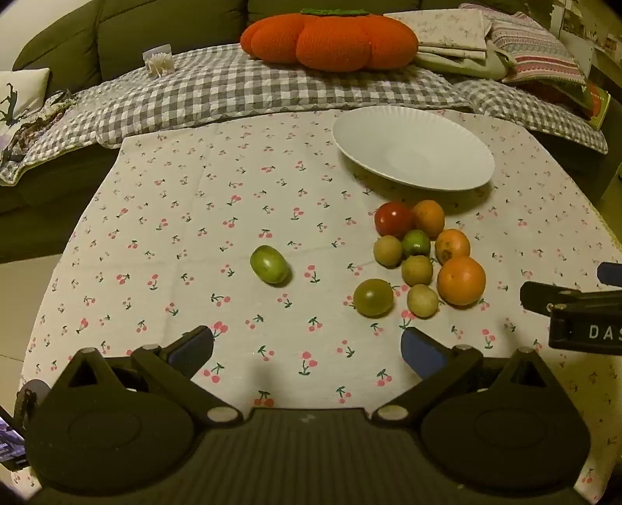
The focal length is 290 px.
Q: distance between the surface at [309, 75] and the surface at [320, 358] (cm)? Reply in plain English.
They're about 46.3 centimetres apart.
Say the depth of the surface at [359, 298]. (in cm) Reply in plain English.
Roughly 21.4 centimetres.
What's the depth of the surface at [340, 286] in this frame (cm)? Reply in plain English.
24.1 centimetres, roughly.
Would the surface at [154, 212] be more than 10 centimetres from the camera in this shot? Reply YES or NO.
YES.
The surface at [543, 344] and the surface at [309, 75]: how much farther off is the second one (cm)? Reply in plain English.
The surface at [309, 75] is 24.9 centimetres farther back.
